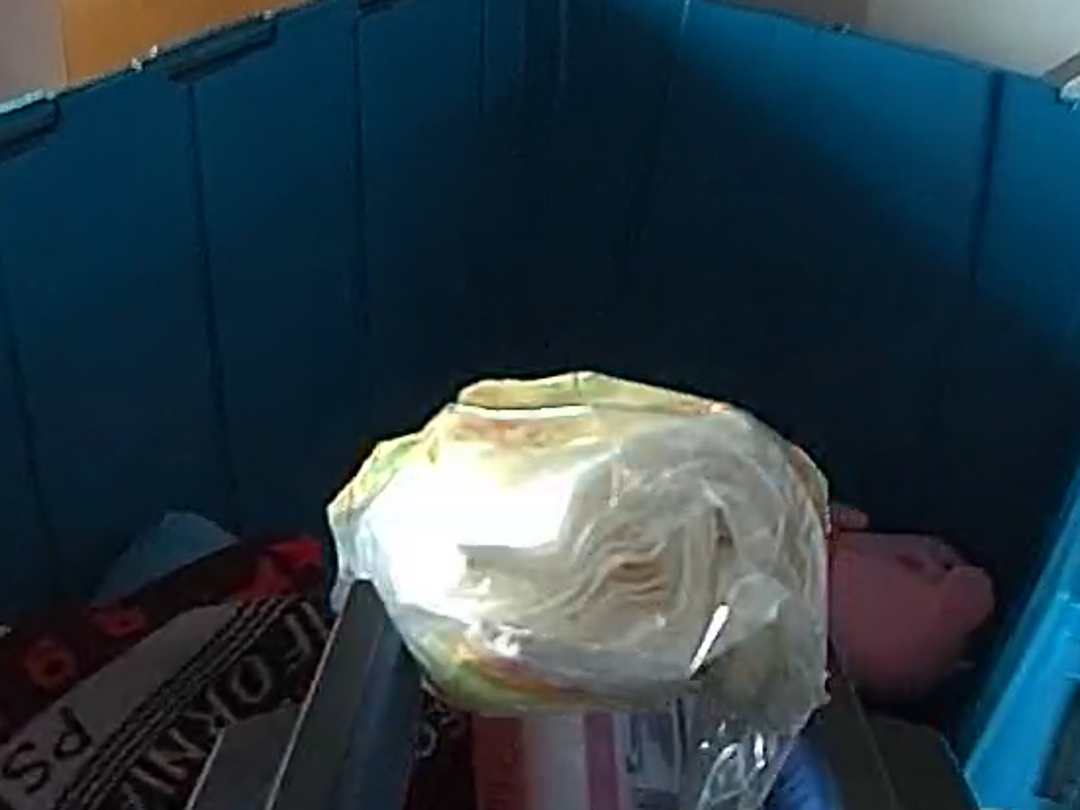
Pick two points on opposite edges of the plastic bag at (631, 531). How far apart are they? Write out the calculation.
Actual span ~ 3.5 cm
Edges: (504, 713), (721, 405)
Span in the image = sqrt((721 - 504)**2 + (713 - 405)**2) = 377 px
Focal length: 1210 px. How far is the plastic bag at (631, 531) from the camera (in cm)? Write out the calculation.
Distance from the camera = focal length * actual span / span in the image = 1210 * 3.5 / 377 = 11.2 cm
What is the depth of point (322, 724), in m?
0.093
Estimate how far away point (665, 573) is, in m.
0.103
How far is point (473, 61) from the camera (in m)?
0.628
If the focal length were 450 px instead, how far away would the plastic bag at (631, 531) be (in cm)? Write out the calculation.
Distance from the camera = focal length * actual span / span in the image = 450 * 3.5 / 377 = 4.2 cm
